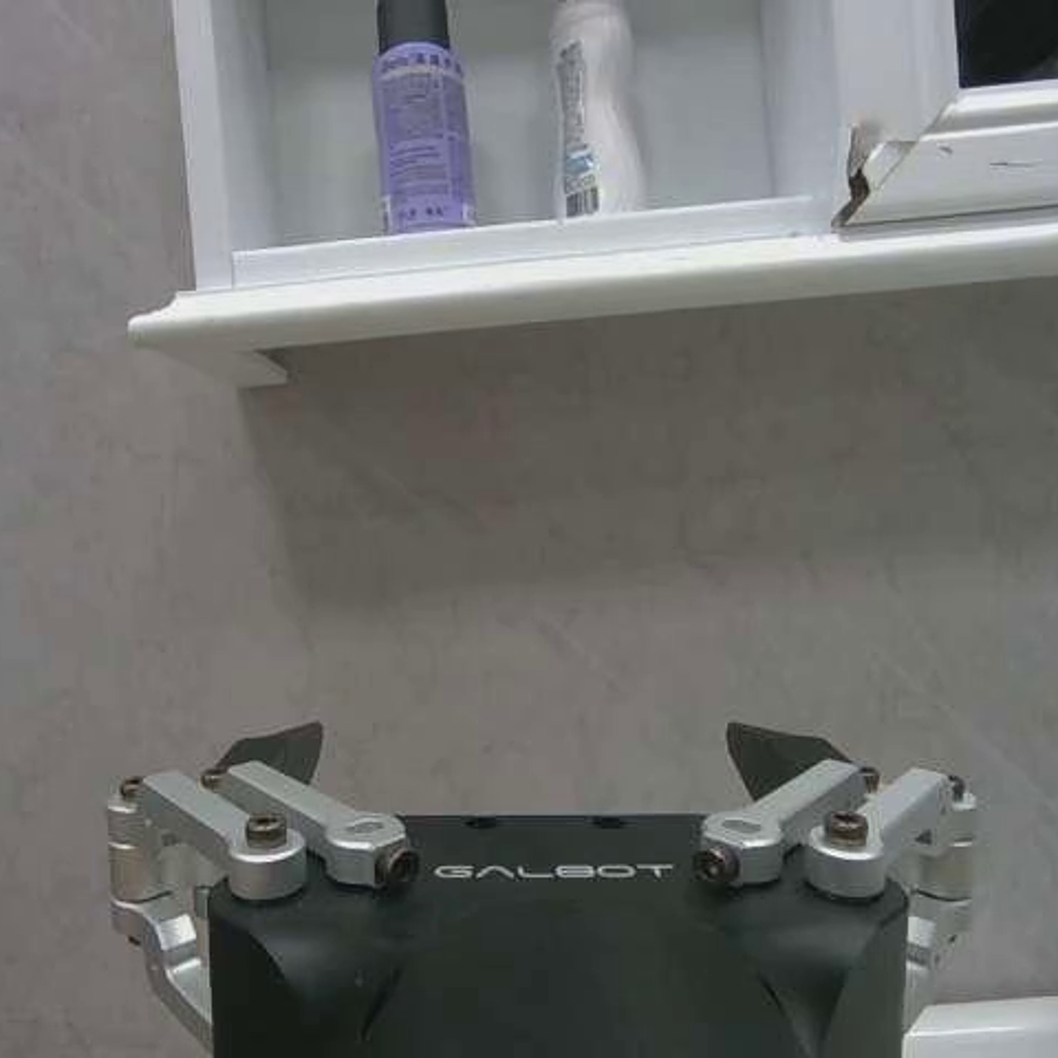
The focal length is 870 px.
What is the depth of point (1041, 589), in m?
0.466
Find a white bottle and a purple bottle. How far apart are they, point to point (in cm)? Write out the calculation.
White bottle: at (594, 49), depth ≈ 41.7 cm
Purple bottle: at (422, 111), depth ≈ 39.6 cm
Difference in the image plane ≈ 9.1 cm
Depth difference = 41.7 − 39.6 = 2.1 cm
Distance = √(difference in the image plane² + depth difference²) = √(9.1² + 2.1²) = 9.3 cm
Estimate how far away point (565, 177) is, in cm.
42.8
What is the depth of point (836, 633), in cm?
47.2
